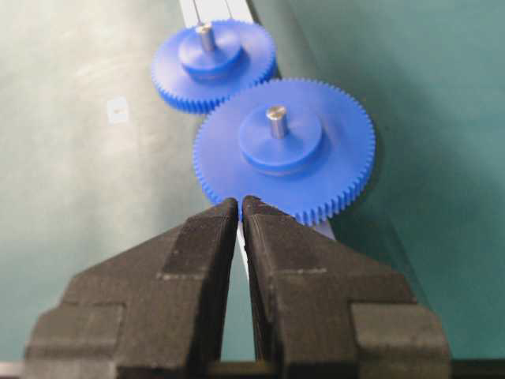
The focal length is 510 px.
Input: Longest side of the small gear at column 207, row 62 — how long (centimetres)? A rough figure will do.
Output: 10 cm.
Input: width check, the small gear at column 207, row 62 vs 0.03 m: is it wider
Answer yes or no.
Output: Yes.
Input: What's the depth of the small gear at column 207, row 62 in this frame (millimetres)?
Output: 383 mm.
